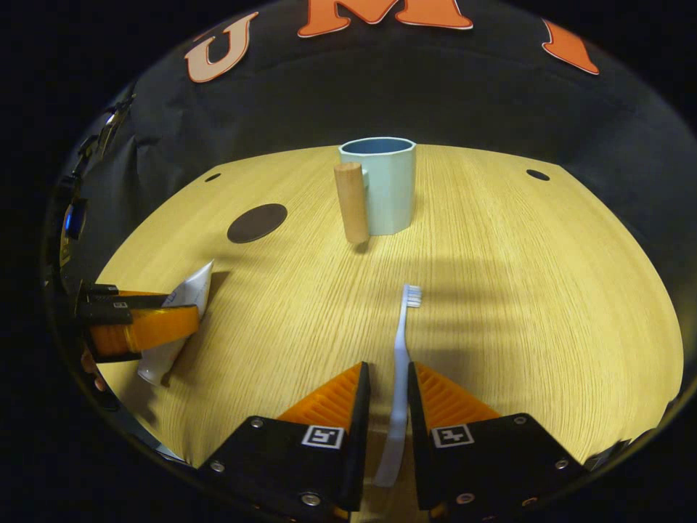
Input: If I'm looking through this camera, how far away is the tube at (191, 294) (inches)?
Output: 6.9
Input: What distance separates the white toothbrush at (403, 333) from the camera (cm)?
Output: 14.7
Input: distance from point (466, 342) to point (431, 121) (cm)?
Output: 45.5
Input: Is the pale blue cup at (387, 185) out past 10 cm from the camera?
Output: Yes
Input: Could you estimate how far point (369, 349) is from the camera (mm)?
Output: 145
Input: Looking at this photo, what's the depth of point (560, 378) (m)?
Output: 0.091
